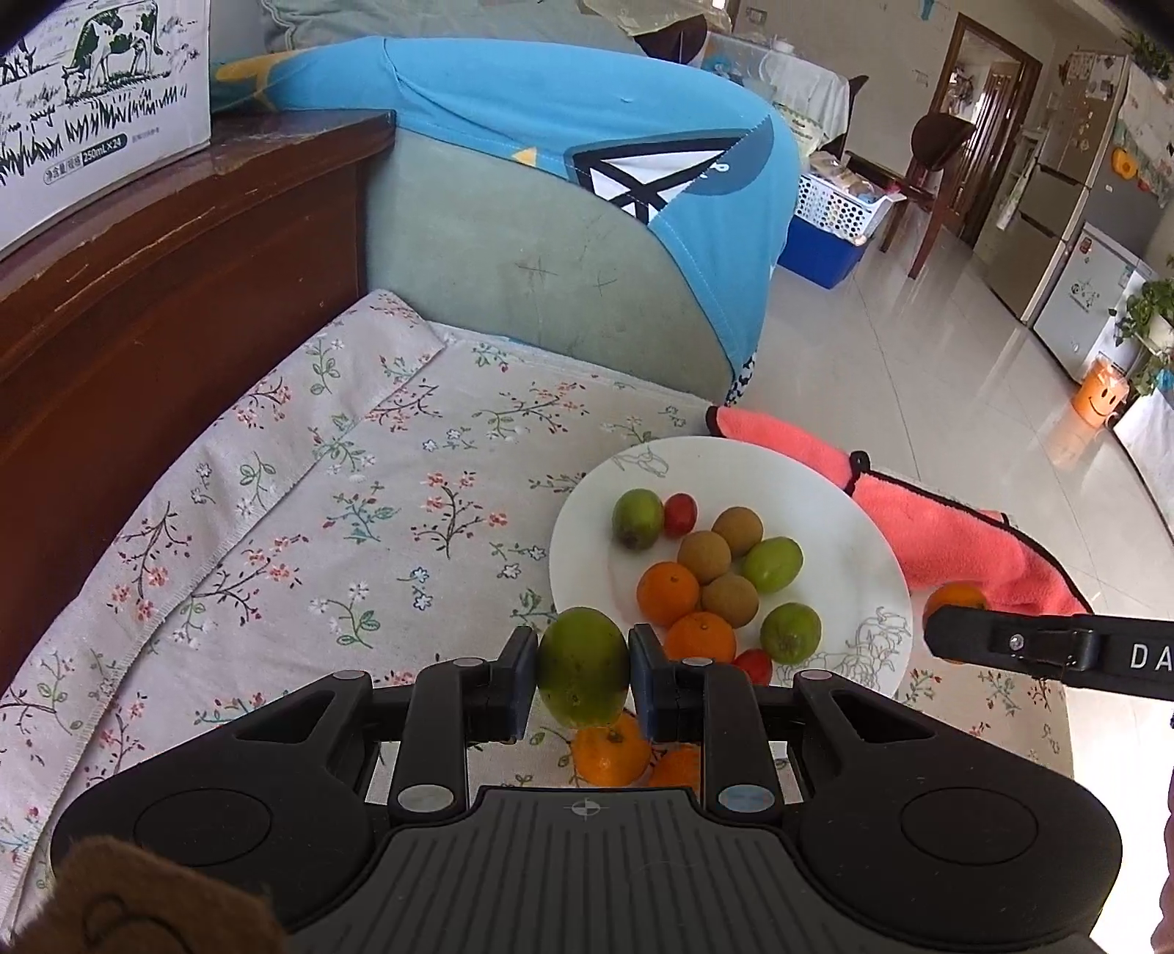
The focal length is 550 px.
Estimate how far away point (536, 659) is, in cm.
14.1
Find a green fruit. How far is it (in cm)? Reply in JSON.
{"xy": [580, 650], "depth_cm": 14.0}
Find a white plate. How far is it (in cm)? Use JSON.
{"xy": [850, 577], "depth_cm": 29.5}
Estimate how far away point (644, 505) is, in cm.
28.4
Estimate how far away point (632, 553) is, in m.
0.291
